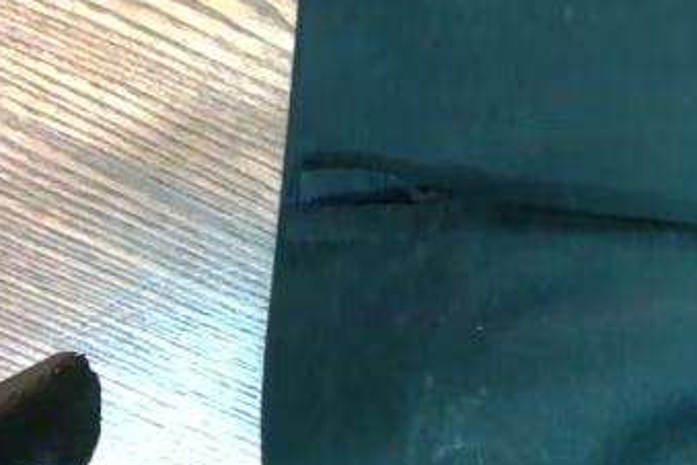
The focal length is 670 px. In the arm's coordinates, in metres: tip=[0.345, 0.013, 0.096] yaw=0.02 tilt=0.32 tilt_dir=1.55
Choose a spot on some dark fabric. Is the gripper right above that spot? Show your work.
Dark fabric: pixel (691, 1)
Where the gripper would land: (415, 223)
Gap right in the picture ≈ 0.077 m
Gap up in the picture ≈ 0.065 m
Picture right, in the arm's axes = (cos(yaw), sin(yaw)) = (cos(0.02), sin(0.02)) = (1.000, 0.020)
Picture up, in the arm's axes = (-sin(yaw), cos(yaw)) = (-0.020, 1.000)
Move = gap right * picture right + gap up * picture up = 0.077 * (1.000, 0.020) + 0.065 * (-0.020, 1.000) = (0.076, 0.067) m
Goal = tip + move = (0.345, 0.013) + (0.076, 0.067) = (0.421, 0.080) m
Length of the move = sqrt(0.076^2 + 0.067^2) = 0.101 m
Lined up (within 0.02 m)? 0.101 >= 0.02, so no
